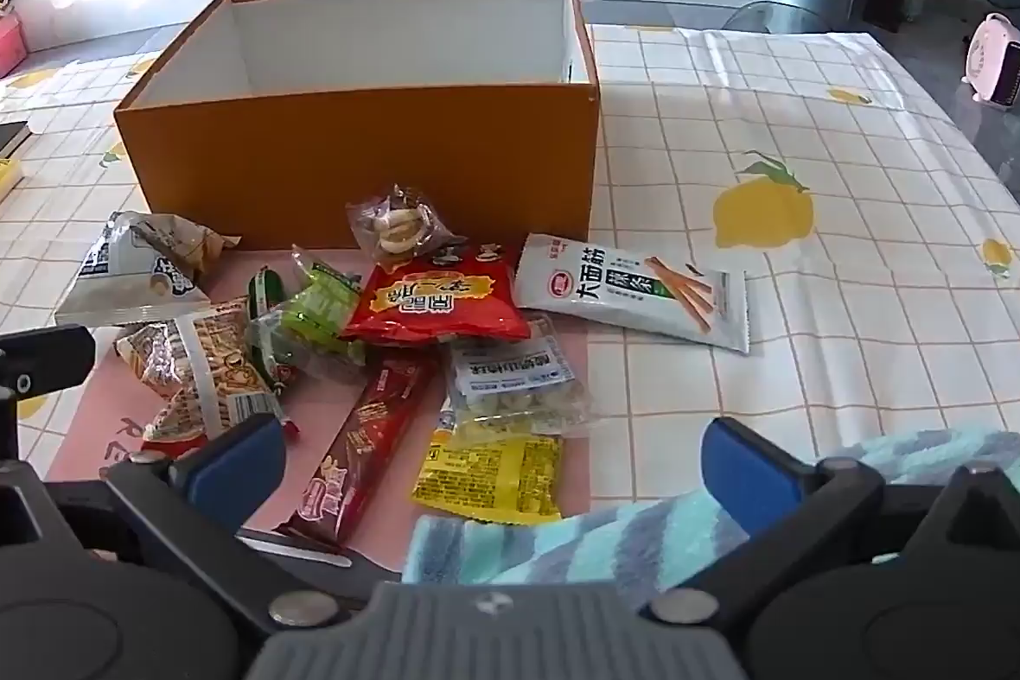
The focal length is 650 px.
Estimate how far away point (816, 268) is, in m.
0.381
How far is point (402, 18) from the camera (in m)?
0.506
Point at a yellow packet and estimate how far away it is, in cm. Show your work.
Location: (498, 483)
Edge pixels: (427, 454), (552, 489)
Apparent size = √((552 - 427)² + (489 - 454)²) = 130 px
True size ≈ 6.0 cm
Distance = focal length × true size / apparent size = 650 × 6.0 / 130 = 30.0 cm
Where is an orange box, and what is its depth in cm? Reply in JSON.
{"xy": [301, 97], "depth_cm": 33.2}
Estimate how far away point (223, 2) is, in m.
0.478
